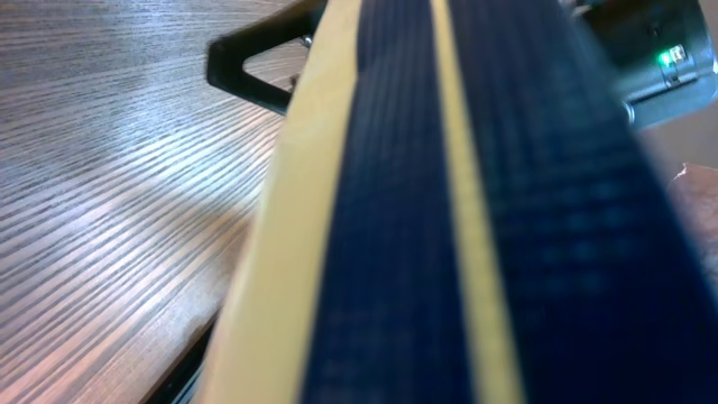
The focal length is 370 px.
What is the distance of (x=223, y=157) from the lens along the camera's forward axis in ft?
0.96

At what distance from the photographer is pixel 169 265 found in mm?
273

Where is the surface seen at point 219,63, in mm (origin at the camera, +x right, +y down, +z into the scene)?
(-50, -50, 130)

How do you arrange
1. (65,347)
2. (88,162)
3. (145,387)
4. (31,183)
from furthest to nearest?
(145,387)
(65,347)
(88,162)
(31,183)

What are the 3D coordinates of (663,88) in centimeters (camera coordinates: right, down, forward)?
(14.5, -5.5, 17.2)

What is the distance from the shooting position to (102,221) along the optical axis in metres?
0.20

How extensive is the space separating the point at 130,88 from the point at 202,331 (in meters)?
0.26

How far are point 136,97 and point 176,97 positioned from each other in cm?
3.0

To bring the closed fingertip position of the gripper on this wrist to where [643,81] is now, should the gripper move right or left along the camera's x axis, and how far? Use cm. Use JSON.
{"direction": "right", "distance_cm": 13.6}

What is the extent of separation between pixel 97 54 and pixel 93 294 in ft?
0.44

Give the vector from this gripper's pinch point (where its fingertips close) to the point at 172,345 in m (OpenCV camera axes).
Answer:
(-0.161, 0.089, 0.217)

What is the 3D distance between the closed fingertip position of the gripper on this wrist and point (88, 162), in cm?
16.8

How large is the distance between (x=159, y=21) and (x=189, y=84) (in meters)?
0.04

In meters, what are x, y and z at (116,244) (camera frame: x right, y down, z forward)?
(-0.145, 0.024, 0.215)

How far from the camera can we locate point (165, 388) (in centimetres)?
31.4

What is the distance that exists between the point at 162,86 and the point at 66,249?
0.10 m

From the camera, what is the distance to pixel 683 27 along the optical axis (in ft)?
0.52

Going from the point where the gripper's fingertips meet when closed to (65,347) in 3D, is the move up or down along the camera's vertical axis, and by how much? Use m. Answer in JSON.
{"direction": "down", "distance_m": 0.049}

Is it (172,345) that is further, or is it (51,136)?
(172,345)

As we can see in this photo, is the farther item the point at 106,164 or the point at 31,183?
the point at 106,164

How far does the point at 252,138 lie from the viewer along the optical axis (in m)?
0.33

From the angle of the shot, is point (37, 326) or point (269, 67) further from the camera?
point (269, 67)

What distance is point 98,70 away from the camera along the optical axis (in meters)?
0.17

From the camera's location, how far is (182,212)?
0.27 metres

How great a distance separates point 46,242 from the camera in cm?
17.4

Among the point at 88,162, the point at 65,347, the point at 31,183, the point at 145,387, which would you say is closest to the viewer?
the point at 31,183
